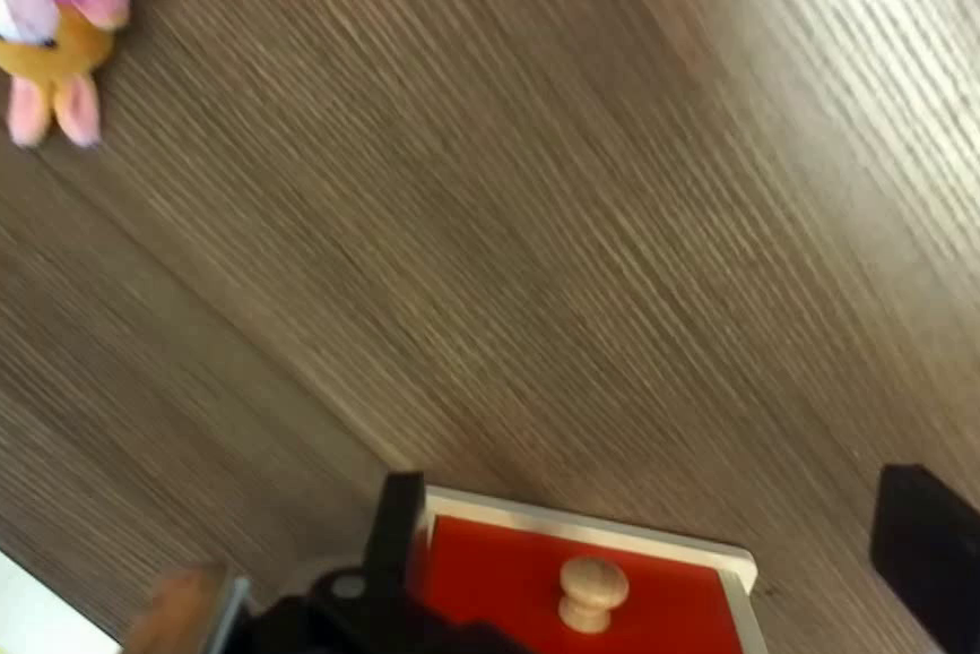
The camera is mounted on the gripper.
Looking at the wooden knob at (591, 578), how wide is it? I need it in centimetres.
2.1
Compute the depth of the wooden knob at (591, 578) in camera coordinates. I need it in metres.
0.289
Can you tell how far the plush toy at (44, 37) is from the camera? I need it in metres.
0.266
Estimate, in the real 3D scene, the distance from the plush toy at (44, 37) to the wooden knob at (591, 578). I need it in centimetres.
25.2
